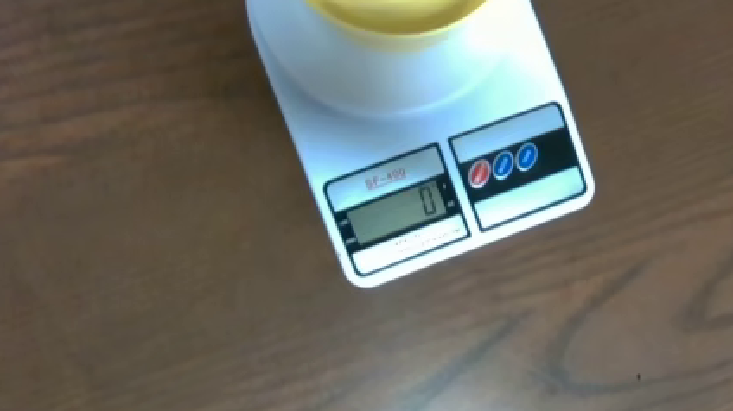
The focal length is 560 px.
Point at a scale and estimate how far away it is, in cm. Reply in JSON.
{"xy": [434, 132], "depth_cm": 30.8}
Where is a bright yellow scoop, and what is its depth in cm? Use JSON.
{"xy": [388, 4], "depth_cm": 28.0}
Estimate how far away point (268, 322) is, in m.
0.319
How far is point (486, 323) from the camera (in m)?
0.332
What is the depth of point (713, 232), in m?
0.347
